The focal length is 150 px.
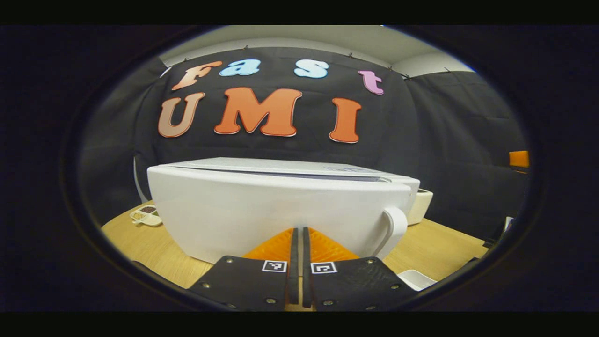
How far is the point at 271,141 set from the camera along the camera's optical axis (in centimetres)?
66.2

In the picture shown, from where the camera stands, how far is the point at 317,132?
0.695 metres

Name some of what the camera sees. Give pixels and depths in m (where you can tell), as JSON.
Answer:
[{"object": "curved handle", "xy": [394, 229], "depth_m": 0.133}, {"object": "white microwave", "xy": [281, 210], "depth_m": 0.154}, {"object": "wooden table", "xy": [140, 248]}]

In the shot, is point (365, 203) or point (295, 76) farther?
point (295, 76)

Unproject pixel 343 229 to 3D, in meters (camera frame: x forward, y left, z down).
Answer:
(0.163, -0.053, 0.080)

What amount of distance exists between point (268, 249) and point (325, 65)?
3.371ft

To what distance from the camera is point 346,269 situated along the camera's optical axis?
71 mm

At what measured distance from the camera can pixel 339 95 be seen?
0.704 m

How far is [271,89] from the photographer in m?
0.635

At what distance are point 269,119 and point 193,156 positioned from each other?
434mm

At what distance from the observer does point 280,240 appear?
127 millimetres

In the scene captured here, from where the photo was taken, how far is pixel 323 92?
2.245 feet

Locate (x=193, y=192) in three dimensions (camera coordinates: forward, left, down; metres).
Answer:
(0.144, 0.126, 0.028)

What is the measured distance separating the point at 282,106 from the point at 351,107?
0.374 metres

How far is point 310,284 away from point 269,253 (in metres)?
0.051

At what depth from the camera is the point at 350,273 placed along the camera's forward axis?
0.217 ft

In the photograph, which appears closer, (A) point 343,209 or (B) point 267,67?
(A) point 343,209

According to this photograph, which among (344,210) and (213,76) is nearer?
(344,210)
